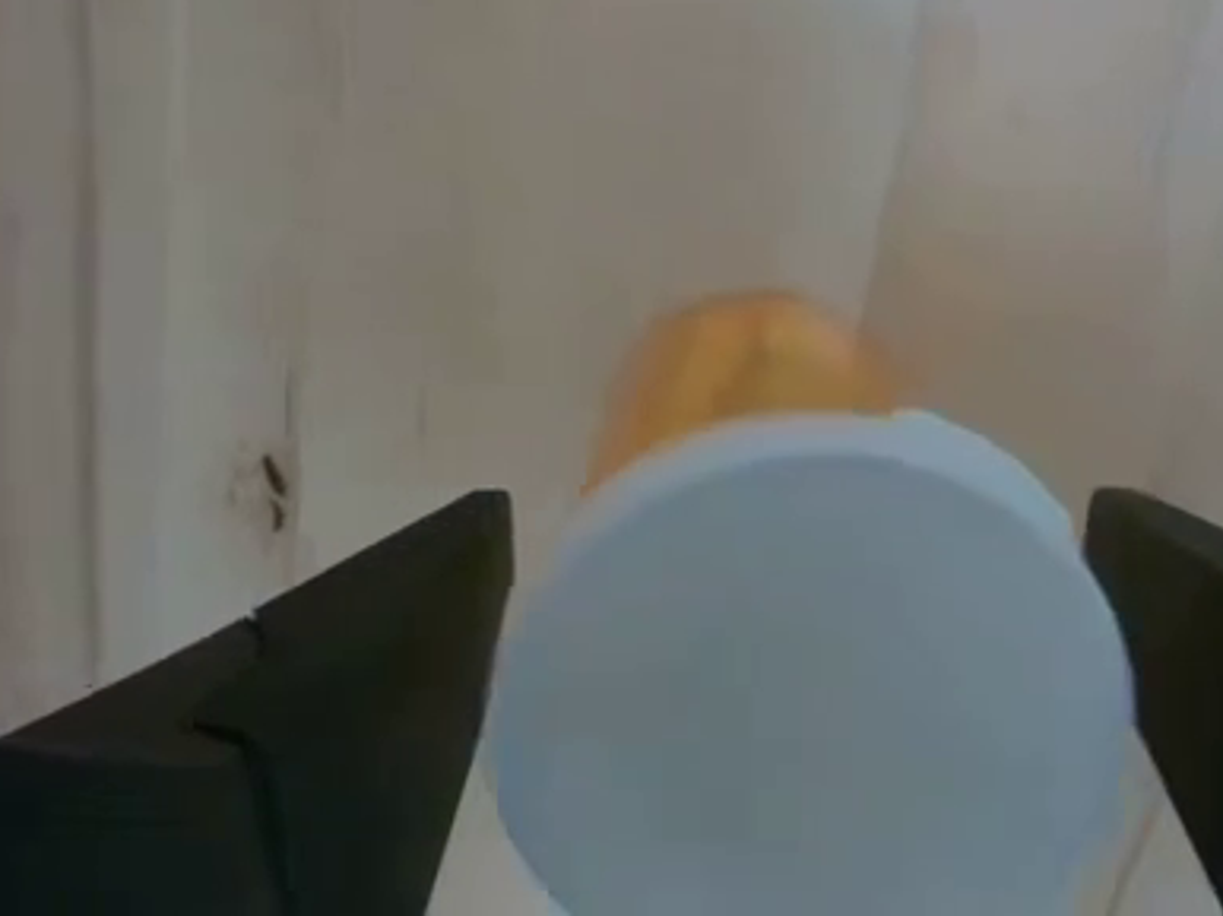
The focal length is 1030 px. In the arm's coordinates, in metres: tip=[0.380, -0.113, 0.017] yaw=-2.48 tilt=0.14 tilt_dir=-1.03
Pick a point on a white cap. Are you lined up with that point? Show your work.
White cap: pixel (809, 708)
Where the gripper would land: (799, 526)
Gap right in the image ≈ -0.004 m
Gap up in the image ≈ 0.003 m
Image right, in the arm's axes = (cos(yaw), sin(yaw)) = (cos(-2.48), sin(-2.48)) = (-0.789, -0.614)
Image up, in the arm's axes = (-sin(yaw), cos(yaw)) = (0.614, -0.789)
Move = gap right × image right + gap up × image up = -0.004 × (-0.789, -0.614) + 0.003 × (0.614, -0.789) = (0.005, 0.000) m
Goal = tip + move = (0.380, -0.113) + (0.005, 0.000) = (0.385, -0.113) m
Distance to move = √(0.005² + 0.000²) = 0.005 m
Lined up (within 0.02 m)? 0.005 < 0.02, so yes
